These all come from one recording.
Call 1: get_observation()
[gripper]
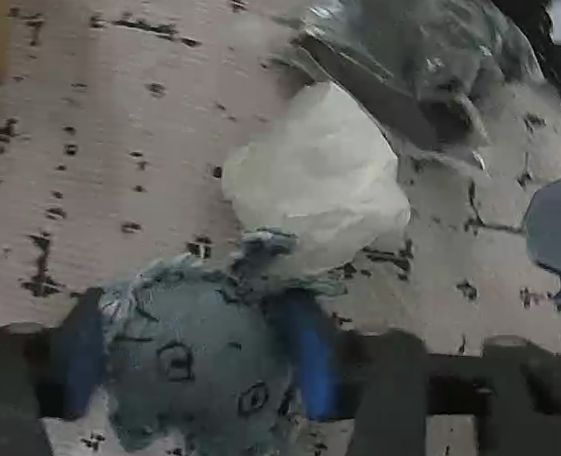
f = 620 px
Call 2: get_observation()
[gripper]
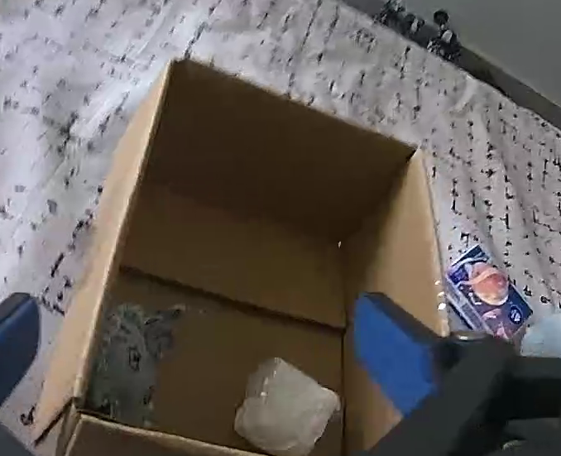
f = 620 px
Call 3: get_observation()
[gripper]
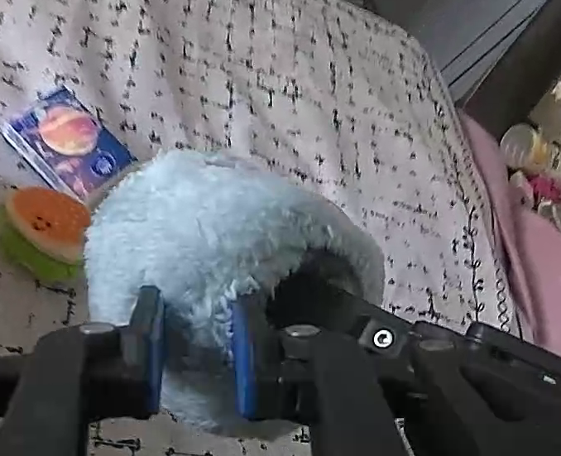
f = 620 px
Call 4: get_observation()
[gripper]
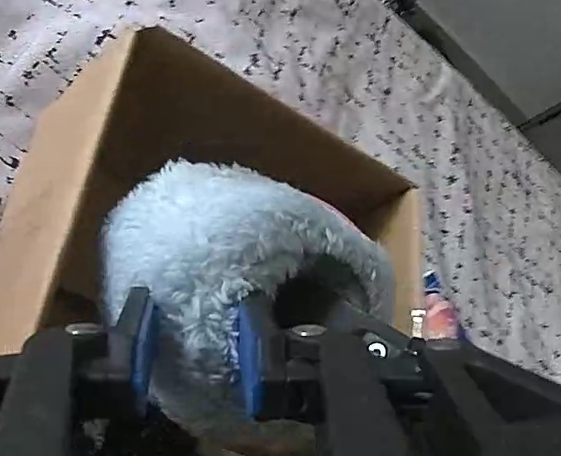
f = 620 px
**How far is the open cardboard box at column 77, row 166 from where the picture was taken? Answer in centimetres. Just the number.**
18.7

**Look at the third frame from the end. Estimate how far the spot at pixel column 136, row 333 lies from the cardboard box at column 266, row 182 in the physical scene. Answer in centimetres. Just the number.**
14.2

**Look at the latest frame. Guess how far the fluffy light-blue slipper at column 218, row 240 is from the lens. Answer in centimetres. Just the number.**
14.3

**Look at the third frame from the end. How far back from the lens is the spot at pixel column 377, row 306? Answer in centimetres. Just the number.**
14.8

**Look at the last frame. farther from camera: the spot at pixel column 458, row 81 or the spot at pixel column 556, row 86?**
spot at pixel column 556, row 86

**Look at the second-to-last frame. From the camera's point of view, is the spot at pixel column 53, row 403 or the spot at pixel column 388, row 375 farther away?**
spot at pixel column 388, row 375

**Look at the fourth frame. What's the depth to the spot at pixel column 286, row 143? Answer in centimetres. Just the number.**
26.7

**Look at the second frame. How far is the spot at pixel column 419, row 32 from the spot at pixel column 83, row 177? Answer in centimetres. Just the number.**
130.7

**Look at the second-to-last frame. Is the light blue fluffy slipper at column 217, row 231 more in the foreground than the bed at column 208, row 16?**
Yes

